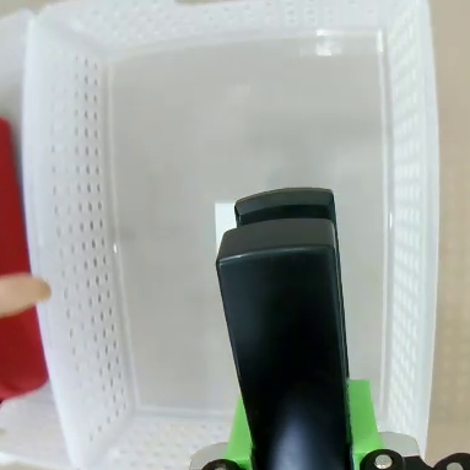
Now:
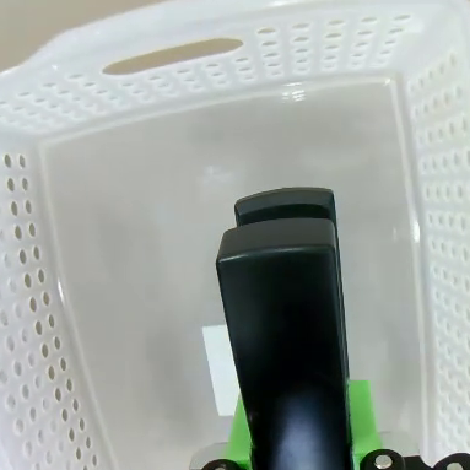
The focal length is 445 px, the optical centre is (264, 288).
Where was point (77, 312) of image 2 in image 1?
[118, 186]
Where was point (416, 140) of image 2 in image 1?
[391, 78]
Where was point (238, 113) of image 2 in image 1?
[262, 48]
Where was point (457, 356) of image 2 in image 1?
[409, 235]
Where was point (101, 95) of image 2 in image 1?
[166, 21]
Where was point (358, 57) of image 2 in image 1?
[352, 13]
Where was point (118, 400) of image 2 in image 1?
[138, 262]
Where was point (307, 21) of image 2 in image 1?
out of view
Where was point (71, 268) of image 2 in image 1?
[119, 151]
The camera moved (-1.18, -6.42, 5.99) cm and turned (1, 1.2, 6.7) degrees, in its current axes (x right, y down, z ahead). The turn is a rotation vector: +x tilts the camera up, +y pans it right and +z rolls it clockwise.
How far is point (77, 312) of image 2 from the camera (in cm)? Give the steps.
Same point in image 1: (118, 186)
Lens distortion: too large to triangulate
Estimated depth ≈ 22.4 cm
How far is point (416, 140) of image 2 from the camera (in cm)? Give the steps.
Same point in image 1: (391, 78)
Lens distortion: too large to triangulate
Estimated depth ≈ 18.6 cm
